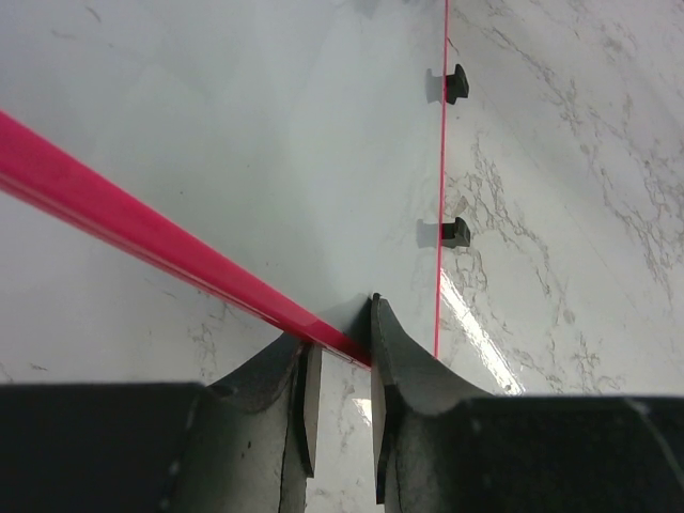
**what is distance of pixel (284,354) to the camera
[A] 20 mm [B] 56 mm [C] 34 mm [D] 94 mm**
[D] 94 mm

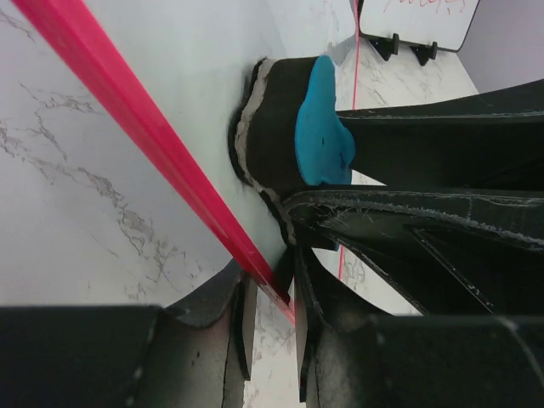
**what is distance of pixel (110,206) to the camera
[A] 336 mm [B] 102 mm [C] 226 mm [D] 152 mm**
[C] 226 mm

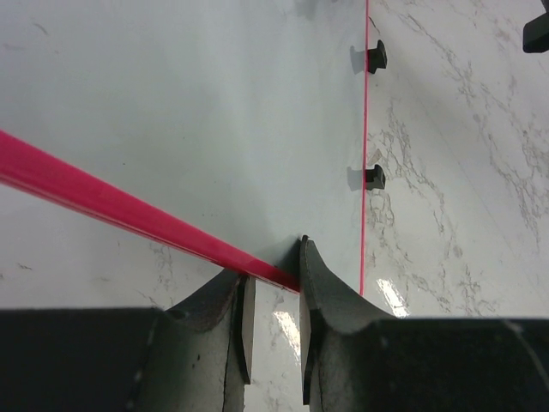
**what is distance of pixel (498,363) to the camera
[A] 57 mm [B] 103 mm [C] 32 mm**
[C] 32 mm

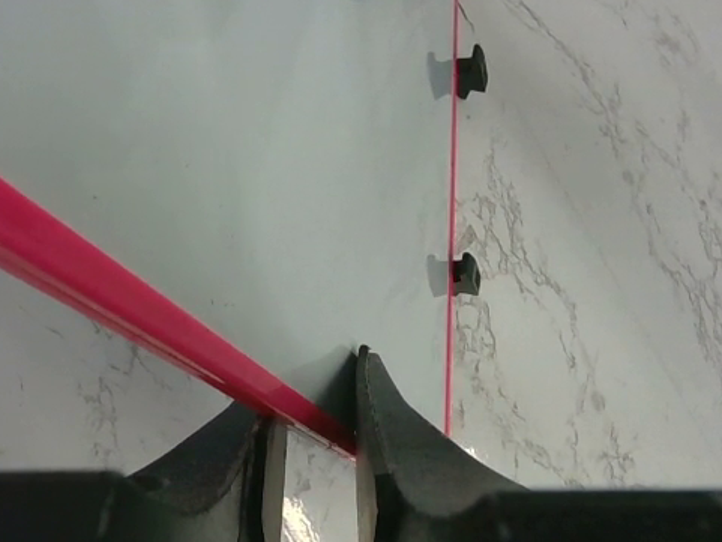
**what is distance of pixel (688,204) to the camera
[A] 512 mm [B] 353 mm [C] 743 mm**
[A] 512 mm

